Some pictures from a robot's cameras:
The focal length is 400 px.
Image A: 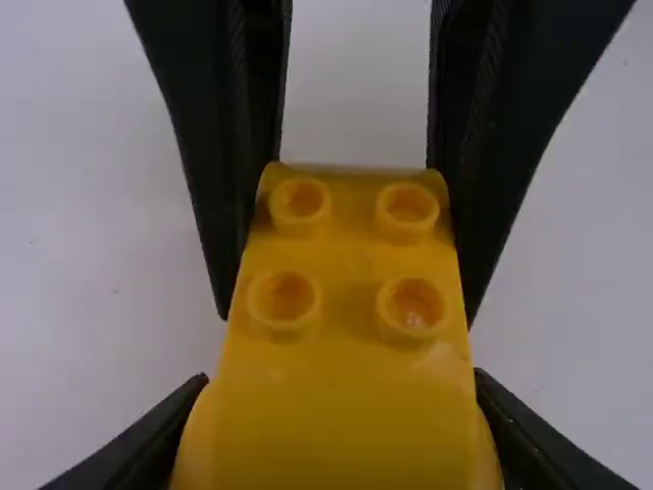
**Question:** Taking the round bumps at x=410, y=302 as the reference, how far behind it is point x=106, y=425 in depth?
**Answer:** 0.043 m.

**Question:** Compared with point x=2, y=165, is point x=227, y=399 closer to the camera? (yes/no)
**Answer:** Yes.

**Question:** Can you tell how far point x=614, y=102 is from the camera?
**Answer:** 0.180 m.

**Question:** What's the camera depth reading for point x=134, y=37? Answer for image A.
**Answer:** 0.199 m.

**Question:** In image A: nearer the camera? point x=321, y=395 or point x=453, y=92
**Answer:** Point x=321, y=395.

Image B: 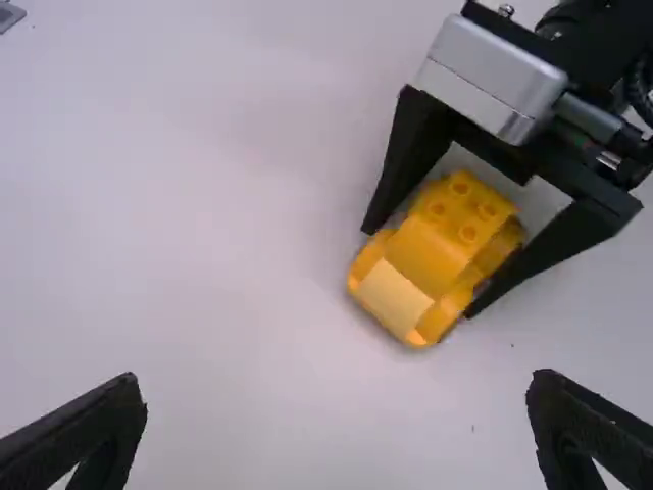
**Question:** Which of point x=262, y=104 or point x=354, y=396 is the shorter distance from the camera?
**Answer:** Point x=354, y=396.

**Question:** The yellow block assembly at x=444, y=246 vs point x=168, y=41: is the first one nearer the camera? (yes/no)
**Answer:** Yes.

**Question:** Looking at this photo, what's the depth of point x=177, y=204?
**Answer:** 0.241 m.

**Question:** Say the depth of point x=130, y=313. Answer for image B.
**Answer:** 0.211 m.

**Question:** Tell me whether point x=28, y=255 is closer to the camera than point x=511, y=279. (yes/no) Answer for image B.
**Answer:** No.

